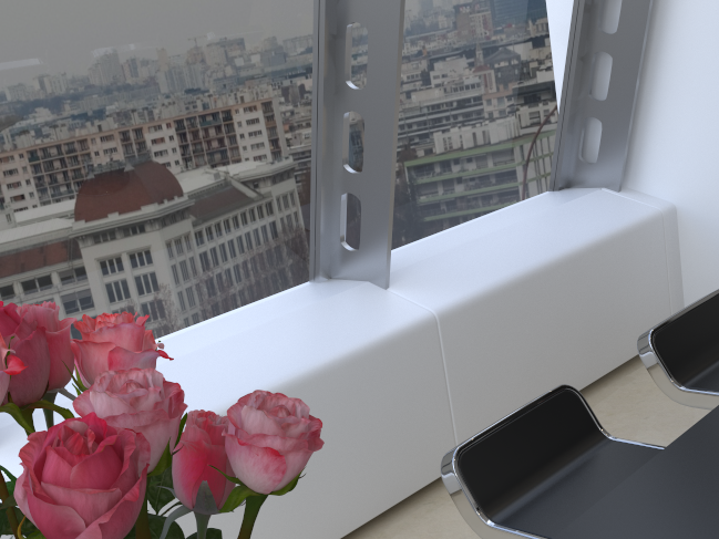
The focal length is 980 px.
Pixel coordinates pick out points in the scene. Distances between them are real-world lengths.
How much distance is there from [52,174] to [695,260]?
2952 mm

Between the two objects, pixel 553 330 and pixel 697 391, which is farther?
pixel 553 330

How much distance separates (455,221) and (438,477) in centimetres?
125

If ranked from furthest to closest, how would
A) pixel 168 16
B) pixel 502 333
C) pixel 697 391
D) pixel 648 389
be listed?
pixel 648 389 → pixel 502 333 → pixel 168 16 → pixel 697 391

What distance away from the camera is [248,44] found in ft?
10.3

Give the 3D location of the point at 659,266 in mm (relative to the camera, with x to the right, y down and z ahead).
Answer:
(1339, -13, 4418)

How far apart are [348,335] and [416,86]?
111 centimetres

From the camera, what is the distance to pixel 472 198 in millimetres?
4293

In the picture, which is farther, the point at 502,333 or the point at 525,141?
the point at 525,141

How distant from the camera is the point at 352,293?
3.49 m

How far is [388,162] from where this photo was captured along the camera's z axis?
11.0 feet

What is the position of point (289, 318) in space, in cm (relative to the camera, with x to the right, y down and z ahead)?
(-23, 16, 330)

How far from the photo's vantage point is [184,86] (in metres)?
3.01

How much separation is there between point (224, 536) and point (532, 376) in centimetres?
150

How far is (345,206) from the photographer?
360 centimetres

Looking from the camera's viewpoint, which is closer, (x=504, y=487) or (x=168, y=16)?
(x=504, y=487)

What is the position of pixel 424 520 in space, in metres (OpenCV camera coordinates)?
(0.22, 0.85, 3.27)

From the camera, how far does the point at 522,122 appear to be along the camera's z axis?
4.38m

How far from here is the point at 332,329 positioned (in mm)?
3249

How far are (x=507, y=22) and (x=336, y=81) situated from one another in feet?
3.31

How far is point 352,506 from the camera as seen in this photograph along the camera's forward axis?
316 centimetres

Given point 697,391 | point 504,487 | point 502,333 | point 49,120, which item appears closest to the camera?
point 504,487

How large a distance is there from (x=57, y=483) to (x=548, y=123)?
4.29 metres
